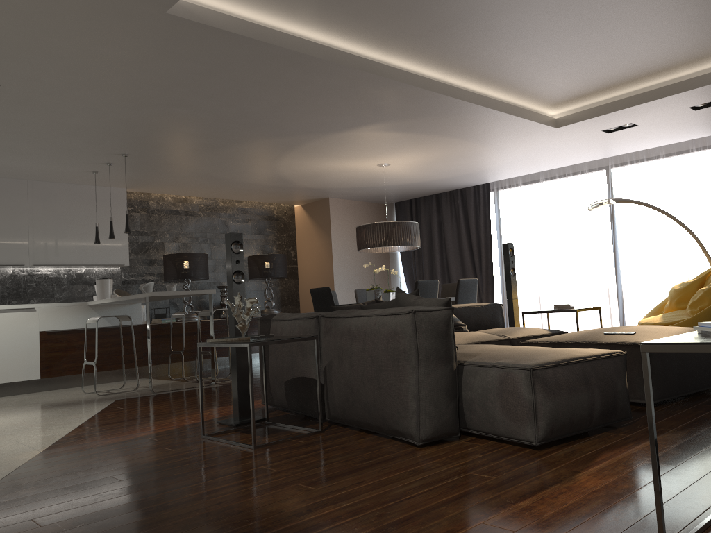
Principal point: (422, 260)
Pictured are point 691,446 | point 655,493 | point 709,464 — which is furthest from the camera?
point 691,446

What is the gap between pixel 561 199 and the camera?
9205mm

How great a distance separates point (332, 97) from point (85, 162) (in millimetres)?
3309

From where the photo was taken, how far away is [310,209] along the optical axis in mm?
10125

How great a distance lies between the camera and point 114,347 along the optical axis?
7502 mm

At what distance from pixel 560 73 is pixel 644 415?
3303 mm

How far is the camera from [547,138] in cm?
702

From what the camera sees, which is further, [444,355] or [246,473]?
[444,355]

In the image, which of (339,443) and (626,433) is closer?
(626,433)

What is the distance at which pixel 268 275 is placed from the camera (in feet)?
30.5

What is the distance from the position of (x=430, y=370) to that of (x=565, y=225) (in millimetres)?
6529

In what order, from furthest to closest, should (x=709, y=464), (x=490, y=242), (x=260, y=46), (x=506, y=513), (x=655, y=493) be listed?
1. (x=490, y=242)
2. (x=260, y=46)
3. (x=709, y=464)
4. (x=506, y=513)
5. (x=655, y=493)

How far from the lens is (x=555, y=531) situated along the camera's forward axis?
1.83 metres

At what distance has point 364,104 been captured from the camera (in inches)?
213

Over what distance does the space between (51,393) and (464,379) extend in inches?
223

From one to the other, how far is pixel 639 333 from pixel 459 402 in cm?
146

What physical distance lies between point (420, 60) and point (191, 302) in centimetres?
570

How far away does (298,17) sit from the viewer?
163 inches

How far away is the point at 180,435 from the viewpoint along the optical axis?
3.75 meters

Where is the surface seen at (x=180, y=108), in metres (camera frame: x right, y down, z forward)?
(-2.06, -1.29, 5.20)

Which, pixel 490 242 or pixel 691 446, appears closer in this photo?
pixel 691 446

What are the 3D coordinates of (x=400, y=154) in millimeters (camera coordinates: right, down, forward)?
(-266, -1268, 7300)

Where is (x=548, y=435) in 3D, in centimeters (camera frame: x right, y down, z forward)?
(58, 81, 281)
